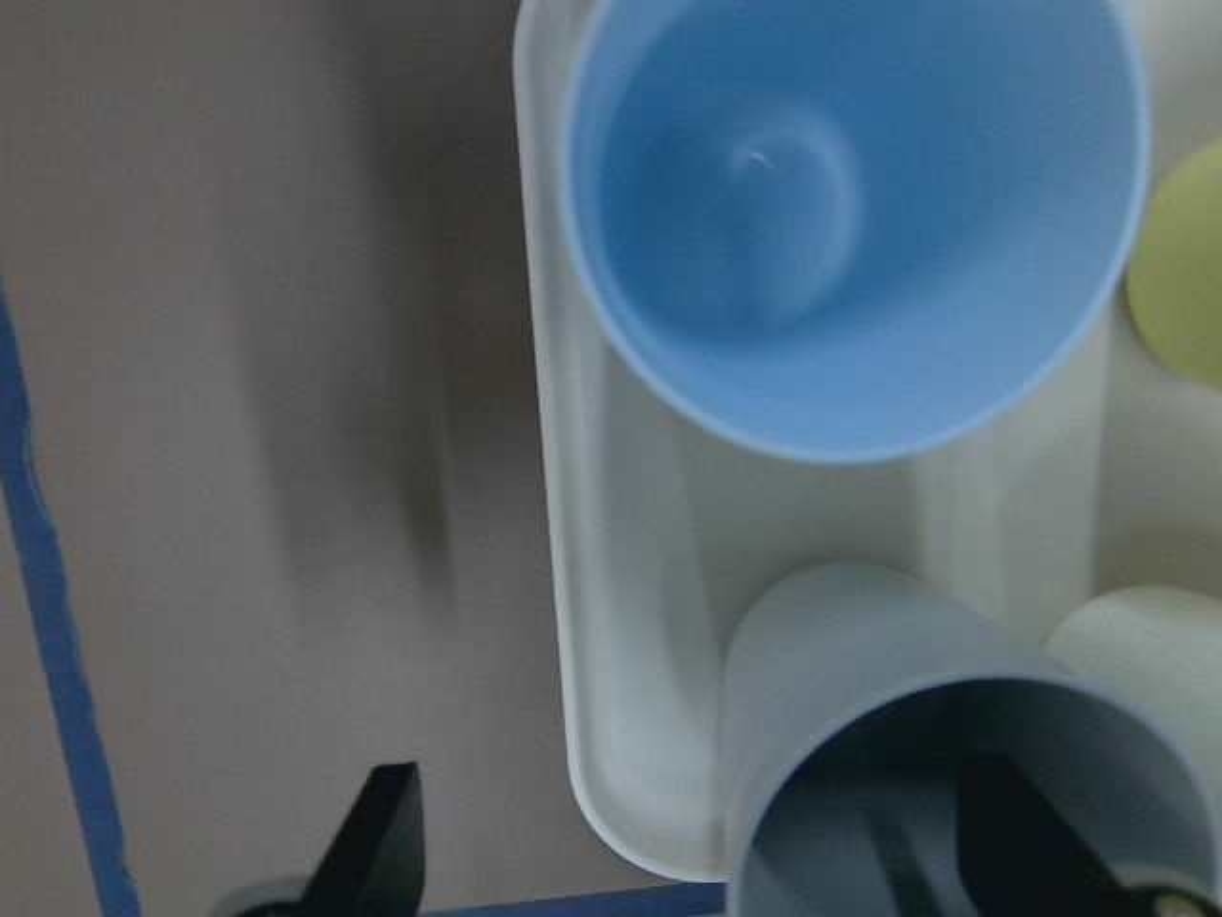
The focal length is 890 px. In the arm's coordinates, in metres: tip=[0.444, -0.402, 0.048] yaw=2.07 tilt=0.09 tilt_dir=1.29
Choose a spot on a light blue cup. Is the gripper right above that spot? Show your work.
Light blue cup: at (850, 214)
Where the gripper would land: (657, 669)
Gap right in the image ≈ 0.040 m
Gap up in the image ≈ 0.102 m
Image right, in the arm's axes = (cos(yaw), sin(yaw)) = (cos(2.07), sin(2.07)) = (-0.479, 0.878)
Image up, in the arm's axes = (-sin(yaw), cos(yaw)) = (-0.878, -0.479)
Move = gap right · image right + gap up · image up = 0.040 · (-0.479, 0.878) + 0.102 · (-0.878, -0.479) = (-0.109, -0.014) m
Goal = tip + move = (0.444, -0.402) + (-0.109, -0.014) = (0.335, -0.416) m
Distance to move = √((-0.109)² + (-0.014)²) = 0.110 m
Lined up (within 0.02 m)? 0.110 ≥ 0.02, so no
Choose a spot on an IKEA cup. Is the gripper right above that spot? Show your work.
IKEA cup: at (863, 679)
Where the gripper would land: (657, 669)
Gap right in the image ≈ 0.032 m
Gap up in the image ≈ 0.020 m
Image right, in the arm's axes = (cos(yaw), sin(yaw)) = (cos(2.07), sin(2.07)) = (-0.479, 0.878)
Image up, in the arm's axes = (-sin(yaw), cos(yaw)) = (-0.878, -0.479)
Move = gap right · image right + gap up · image up = 0.032 · (-0.479, 0.878) + 0.020 · (-0.878, -0.479) = (-0.033, 0.019) m
Goal = tip + move = (0.444, -0.402) + (-0.033, 0.019) = (0.411, -0.383) m
Distance to move = √((-0.033)² + 0.019²) = 0.038 m
Lined up (within 0.02 m)? 0.038 ≥ 0.02, so no
